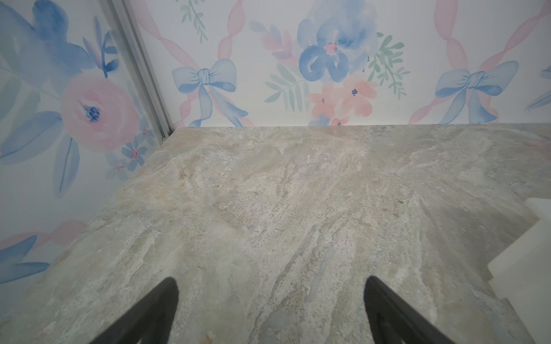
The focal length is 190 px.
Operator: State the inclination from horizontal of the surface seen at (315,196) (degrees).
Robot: 0
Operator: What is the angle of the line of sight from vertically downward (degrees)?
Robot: 52
